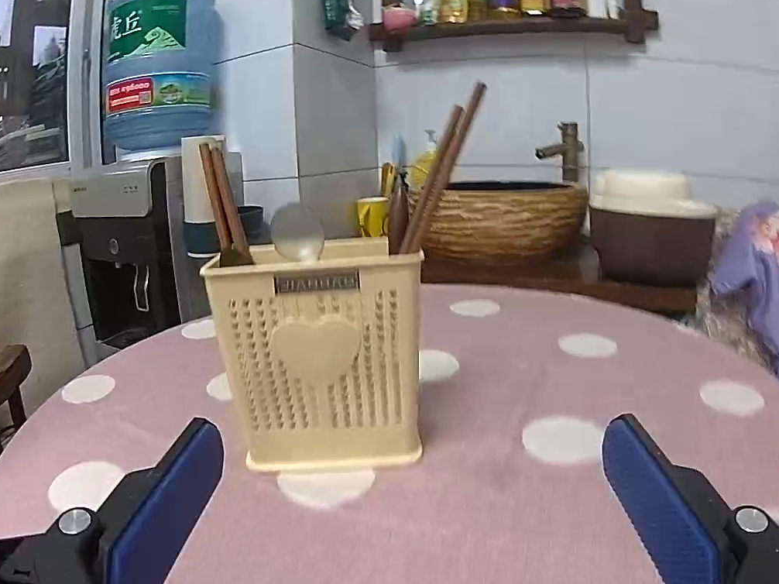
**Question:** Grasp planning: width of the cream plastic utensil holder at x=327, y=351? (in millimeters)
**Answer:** 130 mm.

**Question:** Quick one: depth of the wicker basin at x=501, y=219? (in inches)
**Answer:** 33 in.

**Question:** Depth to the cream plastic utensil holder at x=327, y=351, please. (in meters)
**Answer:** 0.30 m.

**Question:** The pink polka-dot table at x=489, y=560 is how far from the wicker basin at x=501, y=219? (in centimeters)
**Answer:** 67 cm.

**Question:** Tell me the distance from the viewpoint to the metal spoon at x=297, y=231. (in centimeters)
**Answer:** 30 cm.

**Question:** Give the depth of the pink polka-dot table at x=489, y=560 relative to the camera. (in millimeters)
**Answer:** 237 mm.

